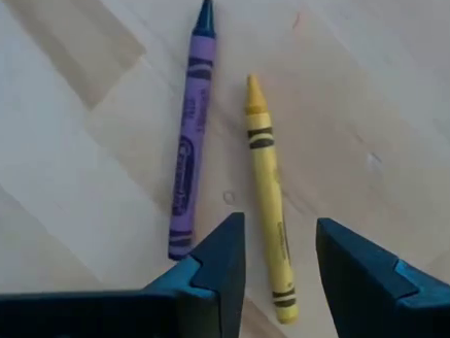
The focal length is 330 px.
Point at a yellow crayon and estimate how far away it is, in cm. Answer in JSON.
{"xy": [267, 197], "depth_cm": 11.7}
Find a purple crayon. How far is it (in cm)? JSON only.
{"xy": [187, 132], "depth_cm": 11.6}
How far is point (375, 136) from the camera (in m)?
0.12
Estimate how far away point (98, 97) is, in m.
0.12
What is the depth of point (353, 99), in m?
0.11
